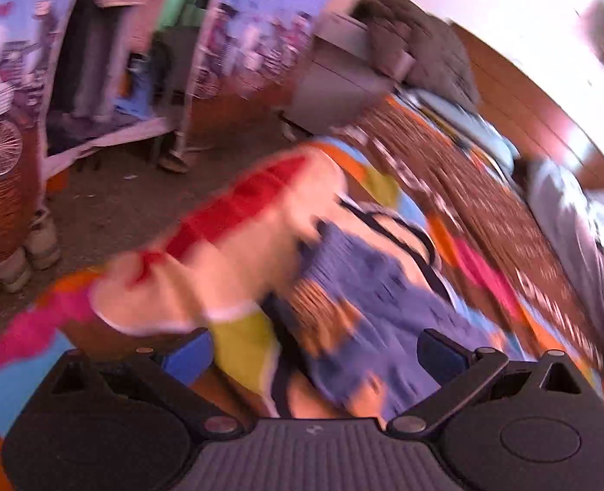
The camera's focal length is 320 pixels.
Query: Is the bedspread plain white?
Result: No, it's multicoloured.
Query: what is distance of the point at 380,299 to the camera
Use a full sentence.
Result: The distance between the lens and the point at 380,299 is 23.7 cm.
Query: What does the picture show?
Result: A black gripper is over a bed with a colourful bedspread and a crumpled purple-and-orange cloth, with a printed fabric wardrobe, shoes and other belongings behind.
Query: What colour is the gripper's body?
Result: Black.
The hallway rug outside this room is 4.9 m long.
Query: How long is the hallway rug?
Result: The hallway rug is 4.9 m long.
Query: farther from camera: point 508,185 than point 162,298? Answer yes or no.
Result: Yes
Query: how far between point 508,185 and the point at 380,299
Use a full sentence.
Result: The vector from point 508,185 to the point at 380,299 has a length of 134.4 cm.
